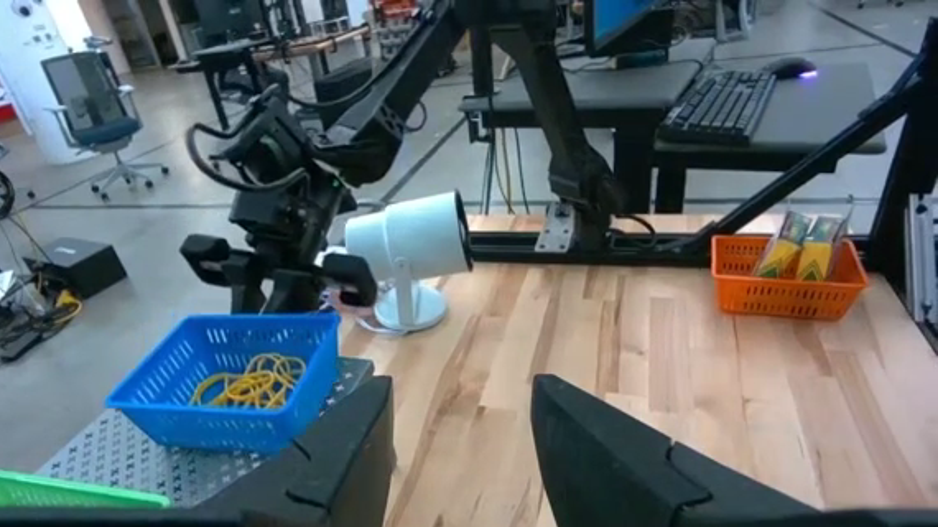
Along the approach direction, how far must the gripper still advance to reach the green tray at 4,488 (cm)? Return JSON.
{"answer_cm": 17.7}
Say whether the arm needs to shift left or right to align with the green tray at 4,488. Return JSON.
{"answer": "left"}
